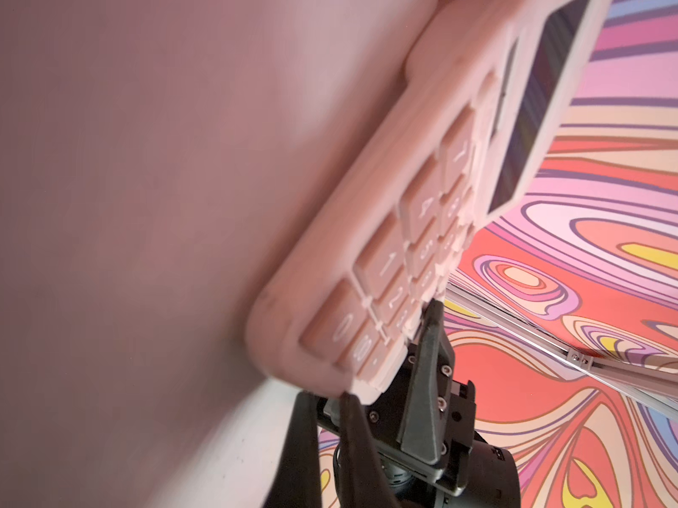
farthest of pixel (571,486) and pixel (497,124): Pixel (571,486).
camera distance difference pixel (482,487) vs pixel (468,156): 0.130m.
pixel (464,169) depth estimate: 0.088m.
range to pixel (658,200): 0.166m.
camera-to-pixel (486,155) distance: 0.099m.
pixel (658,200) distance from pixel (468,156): 0.175m.
